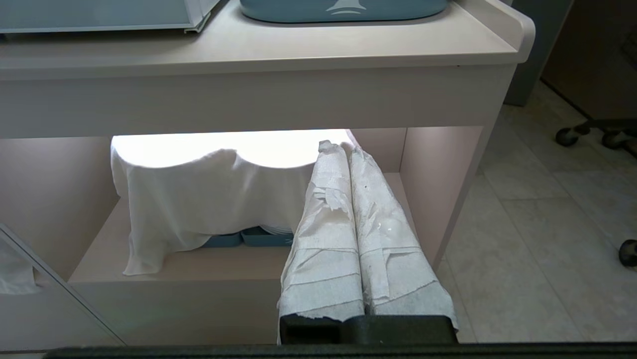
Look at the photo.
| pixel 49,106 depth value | 42.3 cm |
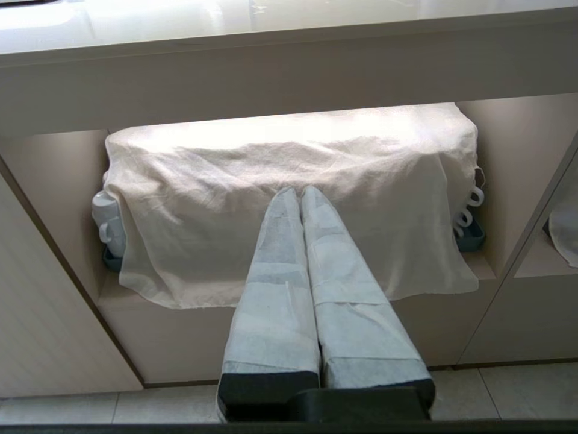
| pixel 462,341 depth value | 96.5 cm |
